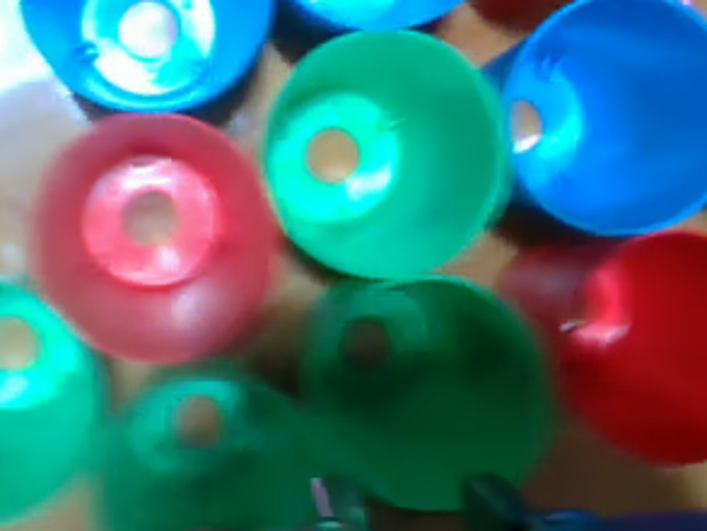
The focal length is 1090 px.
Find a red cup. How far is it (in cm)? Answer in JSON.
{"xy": [652, 307], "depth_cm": 42.4}
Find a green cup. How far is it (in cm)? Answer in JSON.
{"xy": [389, 133], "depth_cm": 42.4}
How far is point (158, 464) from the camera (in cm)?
42.4
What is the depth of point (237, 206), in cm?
39.5
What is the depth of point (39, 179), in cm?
41.7
